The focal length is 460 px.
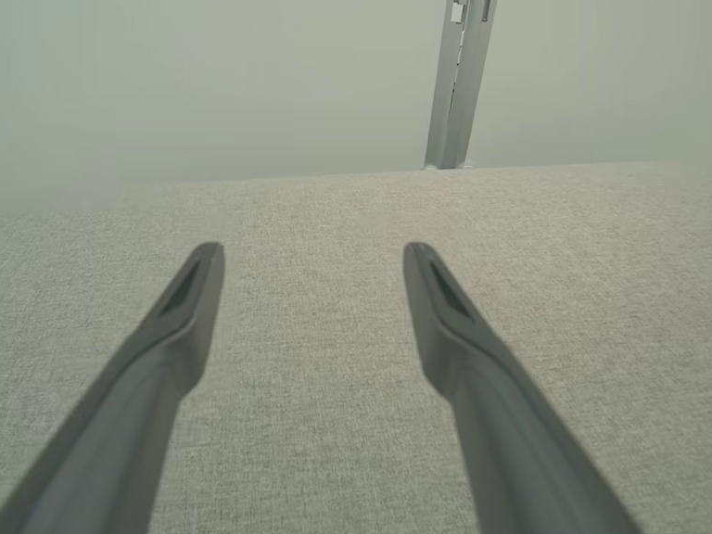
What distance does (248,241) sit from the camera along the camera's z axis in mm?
329

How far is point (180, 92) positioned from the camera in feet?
2.066

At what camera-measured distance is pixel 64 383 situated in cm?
21.9

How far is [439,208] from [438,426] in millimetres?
209

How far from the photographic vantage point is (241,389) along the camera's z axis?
0.225 meters

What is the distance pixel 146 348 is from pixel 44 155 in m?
0.745

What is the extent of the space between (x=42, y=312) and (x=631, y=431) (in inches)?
12.74

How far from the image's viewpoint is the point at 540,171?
479mm

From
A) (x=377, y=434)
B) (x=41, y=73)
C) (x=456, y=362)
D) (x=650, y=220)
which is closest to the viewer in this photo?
(x=456, y=362)

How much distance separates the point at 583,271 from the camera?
321 millimetres

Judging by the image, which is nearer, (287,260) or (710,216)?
(287,260)

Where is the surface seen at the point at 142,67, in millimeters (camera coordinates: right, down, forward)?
(-307, -289, 596)

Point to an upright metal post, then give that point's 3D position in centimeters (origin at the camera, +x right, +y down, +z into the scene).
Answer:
[465, 44], at (16.5, -33.7, 68.4)

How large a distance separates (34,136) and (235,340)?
0.609 m

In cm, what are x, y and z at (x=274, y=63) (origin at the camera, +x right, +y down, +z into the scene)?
(-11.9, -30.1, 63.7)

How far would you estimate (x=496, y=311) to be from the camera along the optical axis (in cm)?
28.3

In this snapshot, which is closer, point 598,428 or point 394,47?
point 598,428

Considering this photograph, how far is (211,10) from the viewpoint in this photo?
22.69 inches
